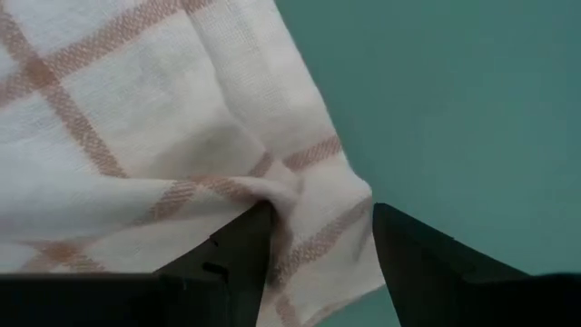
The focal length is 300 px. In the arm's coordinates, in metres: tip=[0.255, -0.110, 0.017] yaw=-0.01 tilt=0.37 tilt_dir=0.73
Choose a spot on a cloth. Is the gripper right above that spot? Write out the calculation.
Cloth: pixel (277, 195)
Where the gripper would land: (304, 202)
Error right in the image ~ -0.015 m
Error up in the image ~ 0.007 m
Image right, in the arm's axes = (cos(yaw), sin(yaw)) = (cos(-0.01), sin(-0.01)) = (1.000, -0.010)
Image up, in the arm's axes = (-sin(yaw), cos(yaw)) = (0.010, 1.000)
Move = error right * image right + error up * image up = -0.015 * (1.000, -0.010) + 0.007 * (0.010, 1.000) = (-0.015, 0.007) m
Goal = tip + move = (0.255, -0.110) + (-0.015, 0.007) = (0.240, -0.103) m
Length of the move = sqrt((-0.015)**2 + 0.007**2) = 0.017 m
Lined up (within 0.02 m)? 0.017 < 0.02, so yes
